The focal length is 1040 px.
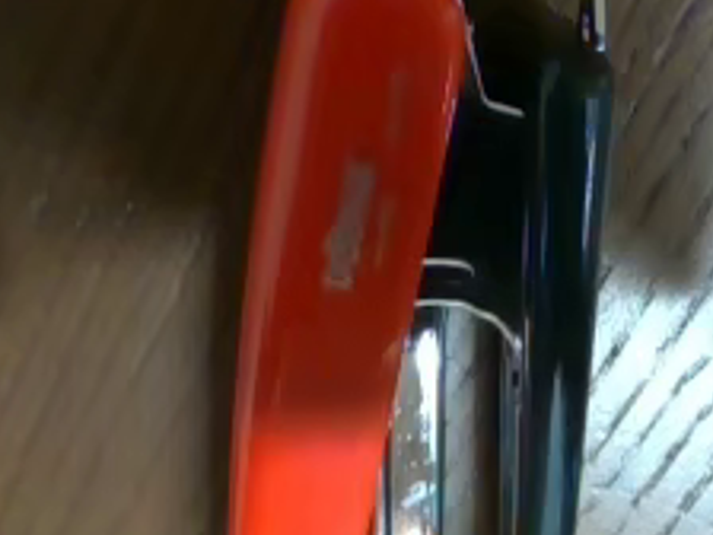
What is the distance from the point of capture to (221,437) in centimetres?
13.0

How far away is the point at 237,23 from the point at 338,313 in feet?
0.112

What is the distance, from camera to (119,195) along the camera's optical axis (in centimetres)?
11.7

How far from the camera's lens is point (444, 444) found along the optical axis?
0.123m

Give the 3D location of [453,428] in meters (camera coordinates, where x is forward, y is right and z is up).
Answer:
(0.127, 0.012, -0.020)

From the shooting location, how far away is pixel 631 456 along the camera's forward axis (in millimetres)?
129

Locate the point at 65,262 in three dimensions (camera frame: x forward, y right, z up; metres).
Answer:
(0.121, -0.033, 0.001)

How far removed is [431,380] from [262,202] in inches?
1.30

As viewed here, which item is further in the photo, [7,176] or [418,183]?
[7,176]

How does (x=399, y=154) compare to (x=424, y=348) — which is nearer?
(x=399, y=154)

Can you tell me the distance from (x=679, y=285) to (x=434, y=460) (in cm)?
3.5

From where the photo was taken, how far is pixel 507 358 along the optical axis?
0.110 meters

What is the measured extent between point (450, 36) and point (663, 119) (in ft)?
0.118

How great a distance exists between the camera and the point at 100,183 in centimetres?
11.7

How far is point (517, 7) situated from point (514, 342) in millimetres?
35

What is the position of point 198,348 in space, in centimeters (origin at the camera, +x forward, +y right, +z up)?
(12.5, -1.8, -1.0)

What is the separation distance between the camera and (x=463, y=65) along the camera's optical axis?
0.088 meters

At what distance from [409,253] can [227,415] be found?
44 mm

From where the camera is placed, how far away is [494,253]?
3.86 inches

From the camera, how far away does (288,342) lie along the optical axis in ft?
0.323

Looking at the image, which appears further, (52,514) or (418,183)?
(52,514)
